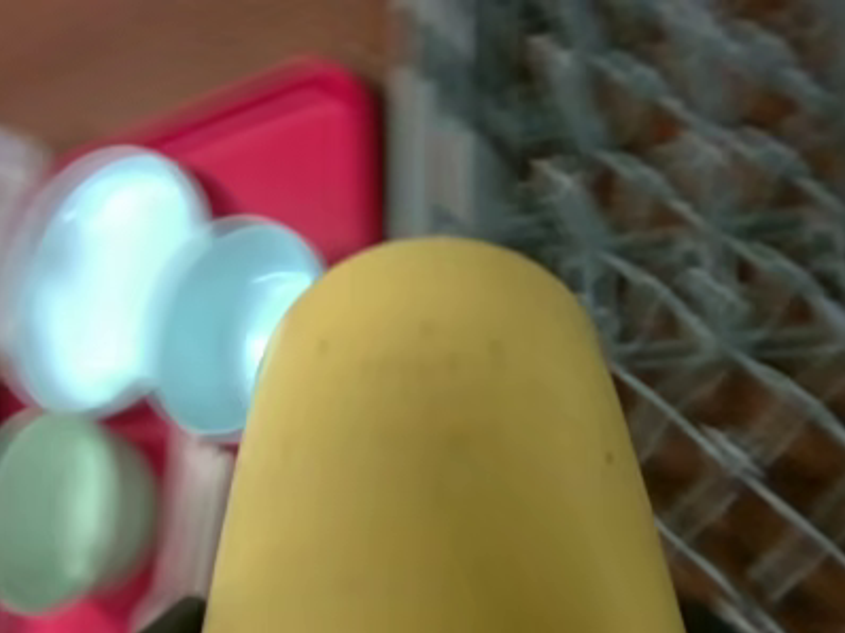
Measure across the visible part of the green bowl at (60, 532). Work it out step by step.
Real size ≈ 11.7 cm
Edges: (62, 415), (62, 604)
Size in the image = 604 - 415 = 189 px
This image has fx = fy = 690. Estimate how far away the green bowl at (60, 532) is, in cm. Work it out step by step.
Depth = focal length · real size / size in the image = 690 · 11.7 / 189 = 42.7 cm
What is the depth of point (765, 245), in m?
0.300
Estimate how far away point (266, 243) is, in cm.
37.8
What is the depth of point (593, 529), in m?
0.076
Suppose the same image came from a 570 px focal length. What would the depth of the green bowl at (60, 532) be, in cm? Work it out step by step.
Depth = focal length · real size / size in the image = 570 · 11.7 / 189 = 35.3 cm
